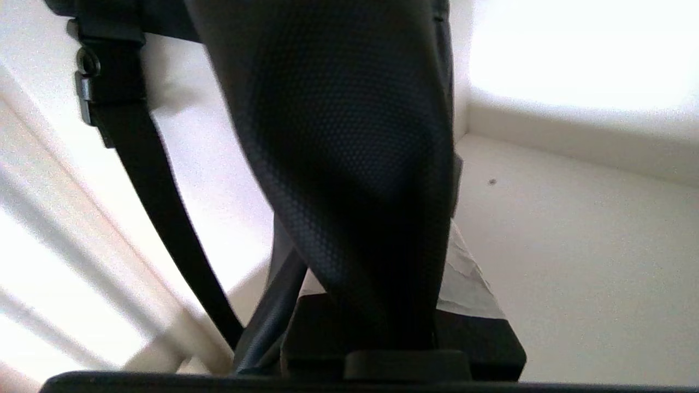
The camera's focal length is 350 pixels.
Need depth of point <217, 251> from the camera.
A) 38.7 centimeters
B) 17.4 centimeters
C) 11.7 centimeters
D) 26.0 centimeters
=> D) 26.0 centimeters
please estimate depth for point <140, 251>
A) 23.8 centimeters
B) 11.6 centimeters
=> A) 23.8 centimeters
Next, the distance between point <129, 218> and point <41, 257>.
A) 8.7 centimeters
B) 4.7 centimeters
=> B) 4.7 centimeters
What is the depth value of point <160, 331>?
A) 27.2 centimeters
B) 17.6 centimeters
=> A) 27.2 centimeters
Compare point <44, 36> with point <41, 257>: which one is closer to the camera?
A) point <41, 257>
B) point <44, 36>
=> B) point <44, 36>
